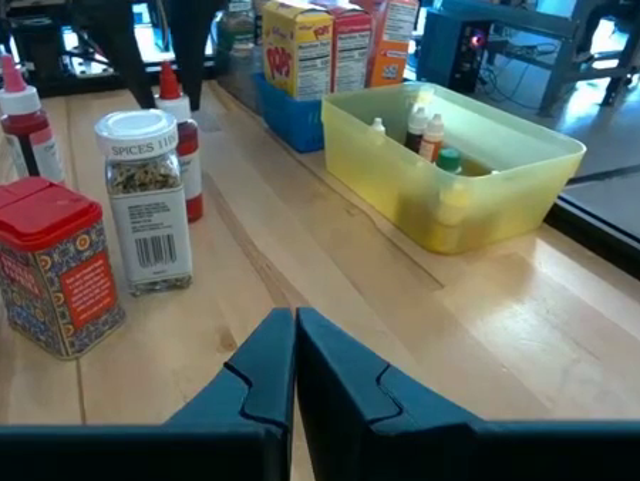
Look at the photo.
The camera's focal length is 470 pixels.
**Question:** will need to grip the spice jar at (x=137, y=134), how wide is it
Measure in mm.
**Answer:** 41 millimetres.

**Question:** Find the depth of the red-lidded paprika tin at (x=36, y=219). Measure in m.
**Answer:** 0.22 metres.

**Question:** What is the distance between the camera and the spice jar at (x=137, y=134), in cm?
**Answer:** 24 centimetres.

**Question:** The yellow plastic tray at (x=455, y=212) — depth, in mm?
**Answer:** 313 millimetres.

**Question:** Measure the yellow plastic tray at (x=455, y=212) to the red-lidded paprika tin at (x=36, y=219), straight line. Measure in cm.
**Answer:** 26 centimetres.

